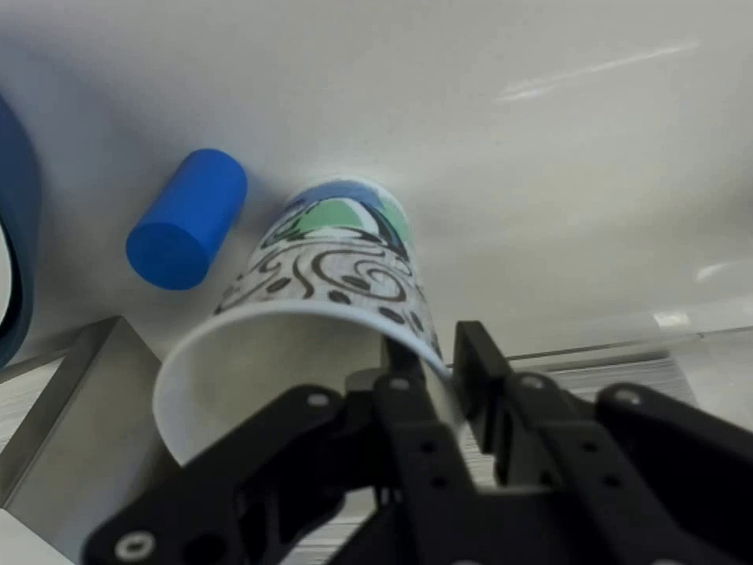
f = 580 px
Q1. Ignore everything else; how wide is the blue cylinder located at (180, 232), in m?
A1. 0.026 m

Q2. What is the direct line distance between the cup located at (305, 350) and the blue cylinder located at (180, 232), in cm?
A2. 6.1 cm

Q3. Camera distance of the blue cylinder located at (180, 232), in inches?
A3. 7.5 in

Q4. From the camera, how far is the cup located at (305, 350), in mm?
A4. 209 mm

